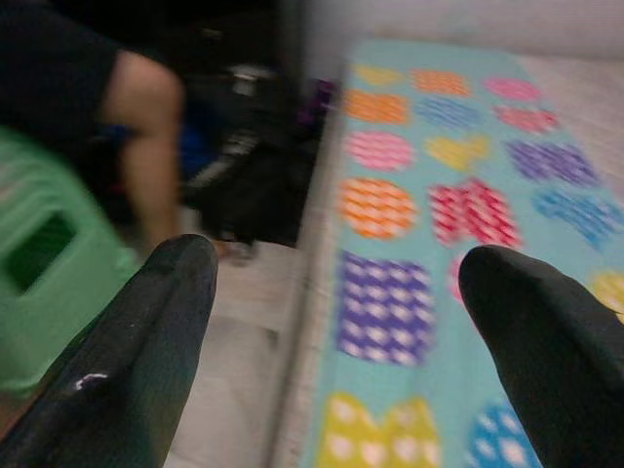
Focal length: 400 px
distance camera to point (267, 46): 938 mm
measured depth of point (480, 443): 353 mm
point (594, 316) range from camera: 67 mm
true distance point (485, 133) to point (267, 46): 533 mm
camera proximity point (576, 174) vs point (187, 255): point (187, 255)
point (468, 240) / point (187, 255) distance: 522 mm
